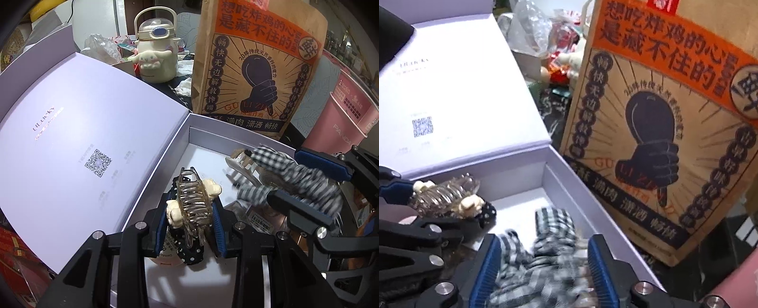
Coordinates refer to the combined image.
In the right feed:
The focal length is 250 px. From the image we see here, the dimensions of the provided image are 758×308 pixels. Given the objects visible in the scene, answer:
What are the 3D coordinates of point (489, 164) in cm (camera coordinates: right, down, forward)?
(-6.8, 0.9, 20.7)

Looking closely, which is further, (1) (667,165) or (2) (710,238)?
(2) (710,238)

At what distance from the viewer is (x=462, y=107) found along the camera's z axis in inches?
8.43

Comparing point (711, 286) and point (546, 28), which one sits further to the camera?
point (546, 28)

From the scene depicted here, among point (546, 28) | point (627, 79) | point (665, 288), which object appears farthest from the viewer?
point (546, 28)

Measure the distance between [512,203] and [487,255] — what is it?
147mm

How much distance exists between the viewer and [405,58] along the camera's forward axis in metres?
0.218

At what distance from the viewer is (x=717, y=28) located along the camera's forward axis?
116 millimetres

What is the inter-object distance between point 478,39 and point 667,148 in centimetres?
24.0

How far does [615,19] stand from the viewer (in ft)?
0.499

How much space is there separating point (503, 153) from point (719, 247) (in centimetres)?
25.8

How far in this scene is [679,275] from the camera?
8.07 inches

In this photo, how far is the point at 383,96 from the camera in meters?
0.190

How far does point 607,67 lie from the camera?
0.174 m

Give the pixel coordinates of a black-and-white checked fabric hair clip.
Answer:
[537,262]

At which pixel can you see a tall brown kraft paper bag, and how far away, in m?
(682, 125), 0.159 m

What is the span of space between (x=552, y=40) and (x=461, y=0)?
167 mm

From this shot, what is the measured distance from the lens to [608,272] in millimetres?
84

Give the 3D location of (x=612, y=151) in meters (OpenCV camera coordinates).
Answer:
(0.036, -0.002, 0.202)
